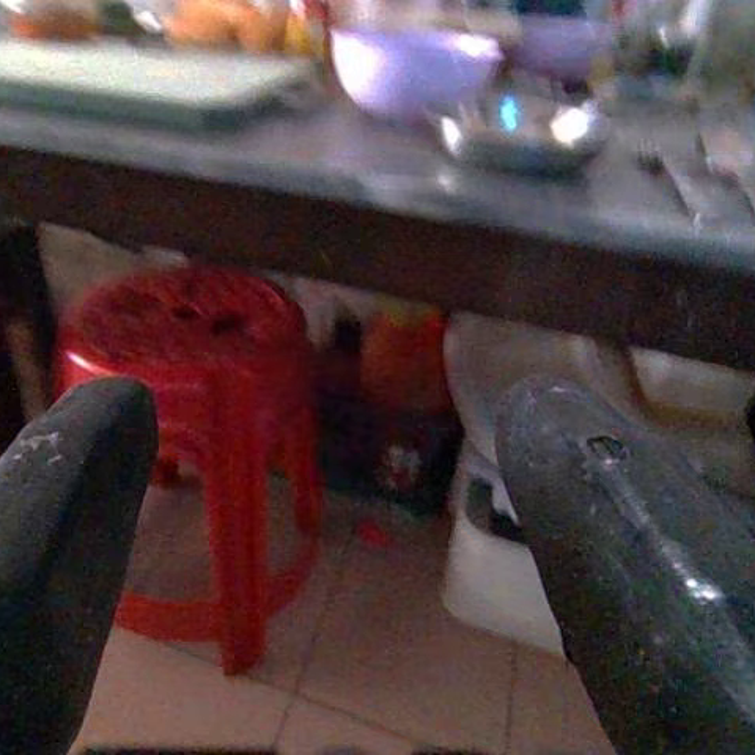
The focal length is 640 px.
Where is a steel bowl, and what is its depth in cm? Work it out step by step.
Location: (524, 117)
Edge pixels: (432, 121), (606, 142)
Apparent size = sqrt((606 - 432)**2 + (142 - 121)**2) = 175 px
Actual size ~ 12.6 cm
Depth = focal length * actual size / apparent size = 640 * 12.6 / 175 = 46.1 cm
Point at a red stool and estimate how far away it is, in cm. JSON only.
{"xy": [209, 337], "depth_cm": 71.2}
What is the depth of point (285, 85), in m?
0.589
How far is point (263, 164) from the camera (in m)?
0.440
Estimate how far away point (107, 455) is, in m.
0.078
